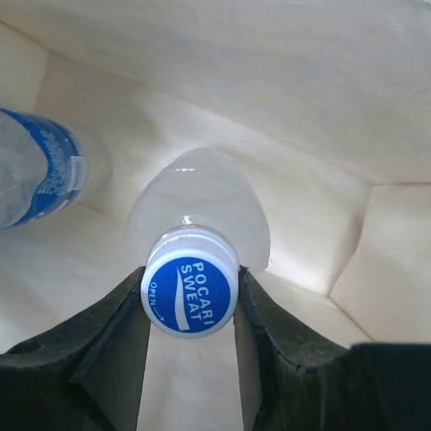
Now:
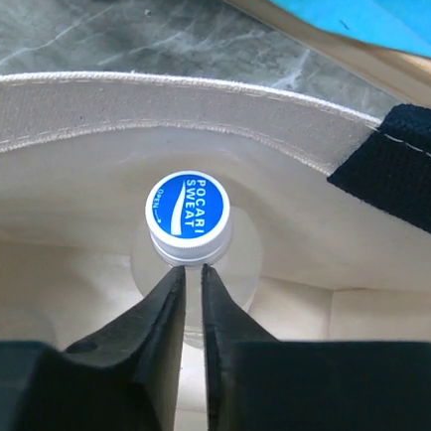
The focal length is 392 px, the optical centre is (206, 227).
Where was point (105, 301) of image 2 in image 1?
[165, 144]
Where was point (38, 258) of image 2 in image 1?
[109, 86]
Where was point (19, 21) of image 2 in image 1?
out of view
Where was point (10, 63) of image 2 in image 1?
out of view
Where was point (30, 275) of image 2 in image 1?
[98, 101]
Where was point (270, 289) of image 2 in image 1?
[318, 171]
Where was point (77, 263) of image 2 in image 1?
[146, 101]
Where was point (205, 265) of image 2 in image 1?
moved
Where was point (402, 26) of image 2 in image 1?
out of view
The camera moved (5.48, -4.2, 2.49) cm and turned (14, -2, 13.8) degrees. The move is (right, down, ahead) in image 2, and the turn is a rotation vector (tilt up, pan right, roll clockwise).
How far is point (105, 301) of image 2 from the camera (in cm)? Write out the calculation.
Same point in image 1: (165, 144)
Lens distortion: small
Without the rotation = (165, 144) rotated by (-14, 2, -13.8) degrees = (173, 250)
Disparity in x = 173 - 105 = 68 px
Pixels from centre = 173 - 206 = -33 px
Depth = (focal length * move right - pixels from centre * move ahead) / disparity = (392 * 5.48 - (-33) * 2.49) / 68 = (2148.16 - (-82.17)) / 68 = 2230.33 / 68 = 32.8 cm
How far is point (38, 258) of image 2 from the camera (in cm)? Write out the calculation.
Same point in image 1: (109, 86)
Lens distortion: small
Without the rotation = (109, 86) rotated by (-14, 2, -13.8) degrees = (110, 211)
Disparity in x = 110 - 38 = 72 px
Pixels from centre = 110 - 206 = -96 px
Depth = (focal length * move right - pixels from centre * move ahead) / disparity = (392 * 5.48 - (-96) * 2.49) / 72 = (2148.16 - (-239.04)) / 72 = 2387.2 / 72 = 33.2 cm
